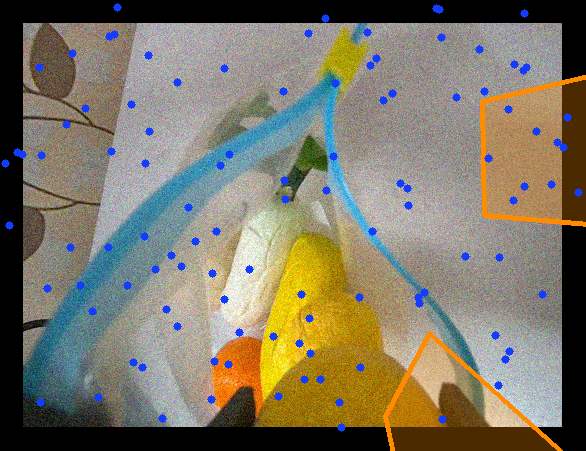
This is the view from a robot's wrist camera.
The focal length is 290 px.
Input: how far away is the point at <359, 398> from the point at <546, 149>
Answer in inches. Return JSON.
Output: {"answer_in": 6.5}
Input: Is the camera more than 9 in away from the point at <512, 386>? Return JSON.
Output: {"answer": false}
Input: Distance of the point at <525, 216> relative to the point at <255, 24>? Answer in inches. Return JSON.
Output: {"answer_in": 13.4}
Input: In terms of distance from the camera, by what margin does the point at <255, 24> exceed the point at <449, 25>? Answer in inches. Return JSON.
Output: {"answer_in": 6.4}
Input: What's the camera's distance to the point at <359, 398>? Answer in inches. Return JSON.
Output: {"answer_in": 2.8}
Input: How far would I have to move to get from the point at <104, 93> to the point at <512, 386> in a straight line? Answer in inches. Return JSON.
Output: {"answer_in": 30.6}
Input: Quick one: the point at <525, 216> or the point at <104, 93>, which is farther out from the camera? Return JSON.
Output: {"answer": "point at <104, 93>"}
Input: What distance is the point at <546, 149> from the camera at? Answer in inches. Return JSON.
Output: {"answer_in": 5.5}
